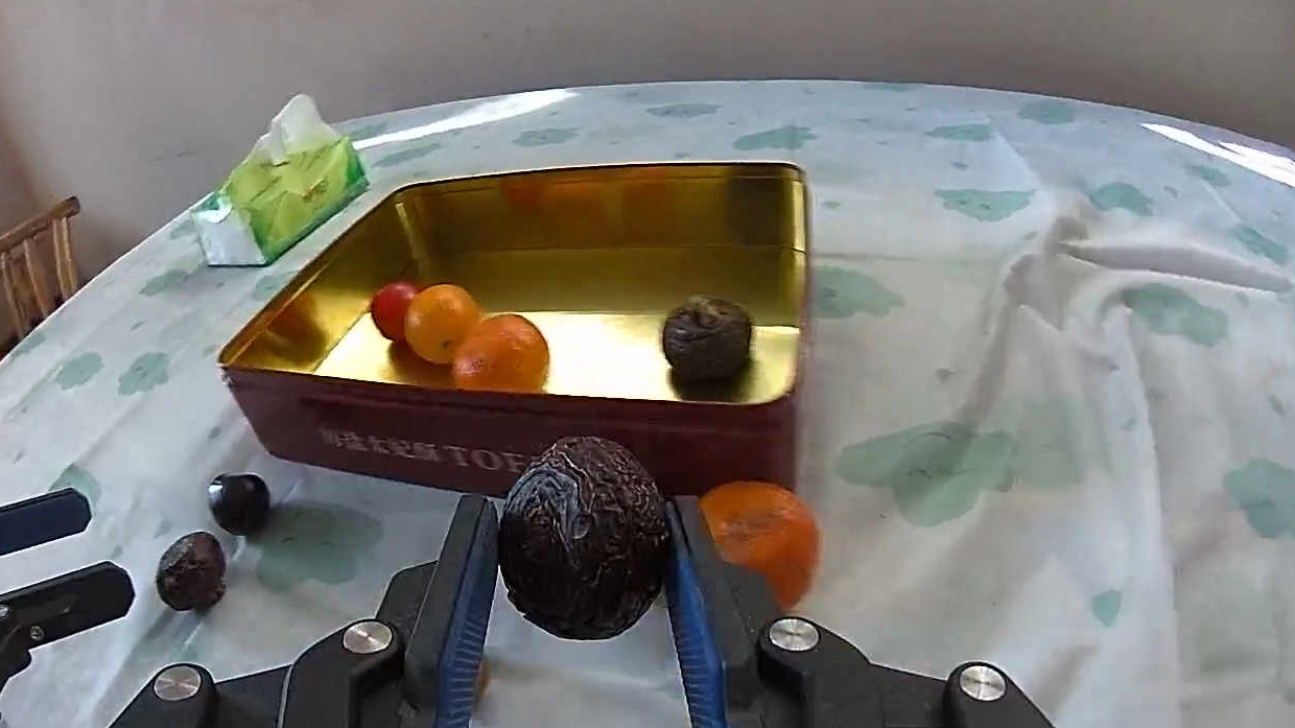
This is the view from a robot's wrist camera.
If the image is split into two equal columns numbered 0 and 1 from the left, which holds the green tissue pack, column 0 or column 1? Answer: column 0
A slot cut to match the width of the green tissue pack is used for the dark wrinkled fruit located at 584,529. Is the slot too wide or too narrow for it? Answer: too wide
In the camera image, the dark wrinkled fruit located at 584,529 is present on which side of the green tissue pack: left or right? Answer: right
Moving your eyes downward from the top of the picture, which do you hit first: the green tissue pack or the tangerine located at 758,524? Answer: the green tissue pack
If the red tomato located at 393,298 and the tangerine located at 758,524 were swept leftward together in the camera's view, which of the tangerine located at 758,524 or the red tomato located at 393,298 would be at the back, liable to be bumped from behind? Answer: the tangerine
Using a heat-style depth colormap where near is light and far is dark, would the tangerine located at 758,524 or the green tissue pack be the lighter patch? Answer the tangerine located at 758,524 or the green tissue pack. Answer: the tangerine
